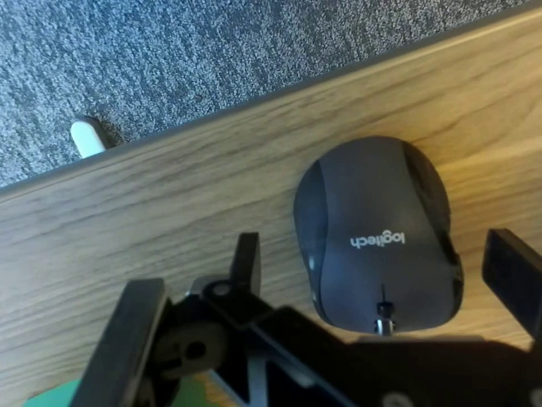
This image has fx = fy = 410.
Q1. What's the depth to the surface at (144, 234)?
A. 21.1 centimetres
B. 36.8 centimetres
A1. A

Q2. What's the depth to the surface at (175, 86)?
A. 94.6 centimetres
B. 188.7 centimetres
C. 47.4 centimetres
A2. A

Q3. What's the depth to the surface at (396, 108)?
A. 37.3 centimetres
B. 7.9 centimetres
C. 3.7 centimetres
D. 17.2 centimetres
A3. D

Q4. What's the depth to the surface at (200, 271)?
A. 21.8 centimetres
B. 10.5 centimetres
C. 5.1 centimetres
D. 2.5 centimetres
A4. A

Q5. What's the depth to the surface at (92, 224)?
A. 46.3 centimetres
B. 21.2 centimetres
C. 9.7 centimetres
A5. B

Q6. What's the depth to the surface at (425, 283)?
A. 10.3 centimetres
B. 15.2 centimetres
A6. B

